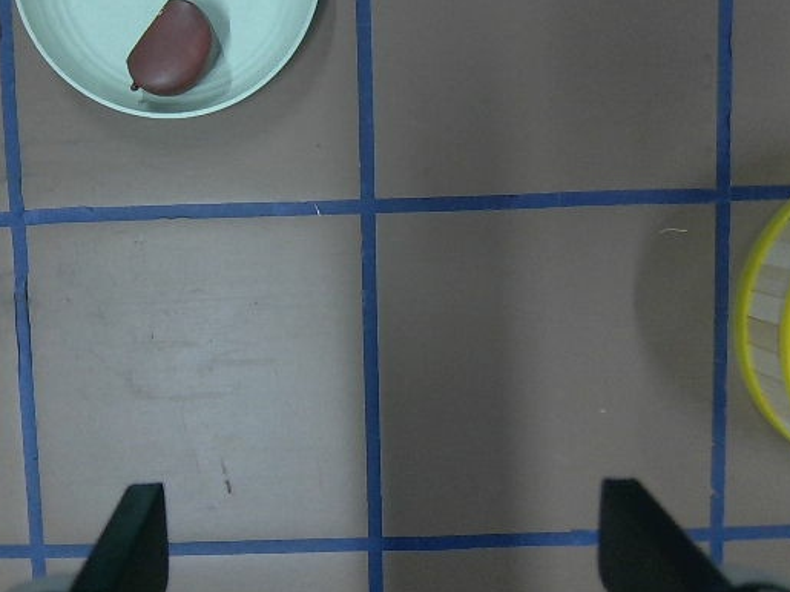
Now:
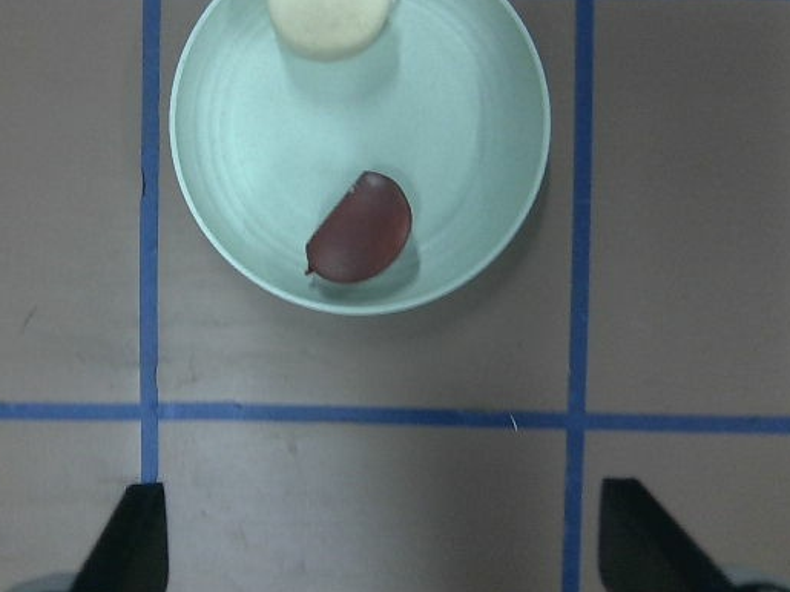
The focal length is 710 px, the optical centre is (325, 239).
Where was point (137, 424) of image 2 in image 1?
[8, 229]
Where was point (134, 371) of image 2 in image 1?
[2, 185]
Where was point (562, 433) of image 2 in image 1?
[357, 217]
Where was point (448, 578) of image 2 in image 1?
[272, 341]
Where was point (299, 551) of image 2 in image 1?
[149, 326]
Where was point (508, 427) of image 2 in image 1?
[312, 214]
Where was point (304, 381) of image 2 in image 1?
[143, 185]
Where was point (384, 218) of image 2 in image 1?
[187, 33]
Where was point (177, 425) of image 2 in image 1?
[41, 228]
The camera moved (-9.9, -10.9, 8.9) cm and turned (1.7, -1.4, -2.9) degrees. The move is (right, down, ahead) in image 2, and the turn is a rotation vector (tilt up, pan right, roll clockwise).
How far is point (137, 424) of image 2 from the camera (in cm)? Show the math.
Match in image 1: (8, 229)
Lens distortion: small
Without the rotation = (8, 229) rotated by (-1.7, 1.4, 2.9) degrees = (29, 235)
Parallax in y = 235 − 424 = -189 px
Pixels from centre = 235 − 239 = -4 px
Depth = (focal length × move down − pixels from centre × move ahead) ÷ parallax = (710 × (-10.9) − (-4) × 8.9) ÷ (-189) = (-7739 − (-35.6)) ÷ (-189) = -7703.4 ÷ (-189) = 40.8 cm
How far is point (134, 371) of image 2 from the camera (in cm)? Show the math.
Match in image 1: (2, 185)
Lens distortion: small
Without the rotation = (2, 185) rotated by (-1.7, 1.4, 2.9) degrees = (26, 191)
Parallax in y = 191 − 371 = -180 px
Pixels from centre = 191 − 239 = -48 px
Depth = (focal length × move down − pixels from centre × move ahead) ÷ parallax = (710 × (-10.9) − (-48) × 8.9) ÷ (-180) = (-7739 − (-427.2)) ÷ (-180) = -7311.8 ÷ (-180) = 40.6 cm
